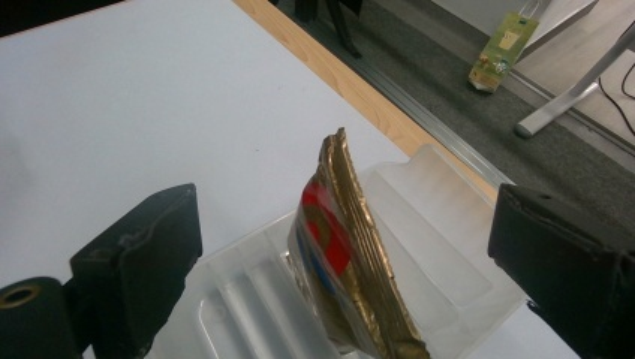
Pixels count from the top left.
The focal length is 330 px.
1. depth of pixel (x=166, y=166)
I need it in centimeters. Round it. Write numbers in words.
Thirty-four centimetres.
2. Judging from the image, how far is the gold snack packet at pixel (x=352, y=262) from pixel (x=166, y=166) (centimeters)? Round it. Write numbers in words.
Twenty-eight centimetres.
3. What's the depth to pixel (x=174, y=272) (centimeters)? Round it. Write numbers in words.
Eight centimetres.
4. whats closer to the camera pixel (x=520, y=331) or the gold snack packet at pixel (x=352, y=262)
The gold snack packet at pixel (x=352, y=262).
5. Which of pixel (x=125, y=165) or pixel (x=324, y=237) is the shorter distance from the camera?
Pixel (x=324, y=237).
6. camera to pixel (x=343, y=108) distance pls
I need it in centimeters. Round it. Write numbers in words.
Thirty-nine centimetres.
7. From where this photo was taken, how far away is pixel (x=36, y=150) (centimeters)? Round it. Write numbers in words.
Thirty-four centimetres.
